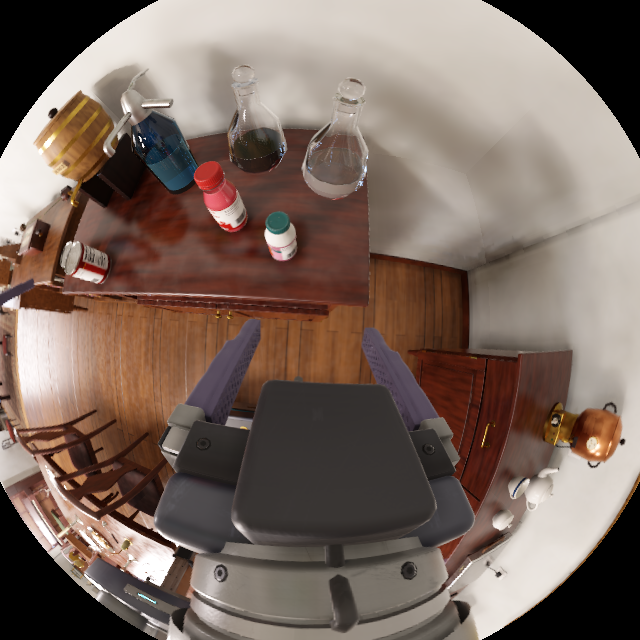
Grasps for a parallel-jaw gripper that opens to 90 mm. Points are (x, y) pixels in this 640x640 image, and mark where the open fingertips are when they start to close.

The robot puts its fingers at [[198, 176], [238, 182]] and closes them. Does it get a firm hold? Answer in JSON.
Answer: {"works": true}

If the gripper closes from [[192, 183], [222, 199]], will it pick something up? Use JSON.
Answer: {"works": true}

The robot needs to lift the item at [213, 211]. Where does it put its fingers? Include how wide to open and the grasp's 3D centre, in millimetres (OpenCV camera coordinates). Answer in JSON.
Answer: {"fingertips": [[196, 197], [233, 175]], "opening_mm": 62, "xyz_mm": [-152, -193, 245]}

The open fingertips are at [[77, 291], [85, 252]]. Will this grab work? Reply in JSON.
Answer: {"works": false, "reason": "finger_hits_object"}

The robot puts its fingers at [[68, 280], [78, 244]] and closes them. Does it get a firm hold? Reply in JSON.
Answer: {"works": false, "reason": "slips"}

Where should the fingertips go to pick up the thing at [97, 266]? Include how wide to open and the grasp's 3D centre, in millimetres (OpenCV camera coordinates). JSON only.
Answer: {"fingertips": [[76, 280], [89, 242]], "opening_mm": 90, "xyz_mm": [-531, -130, 256]}

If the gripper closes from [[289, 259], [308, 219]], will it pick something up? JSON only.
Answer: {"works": false, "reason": "slips"}

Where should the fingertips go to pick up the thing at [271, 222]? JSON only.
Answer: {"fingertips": [[262, 225], [298, 240]]}

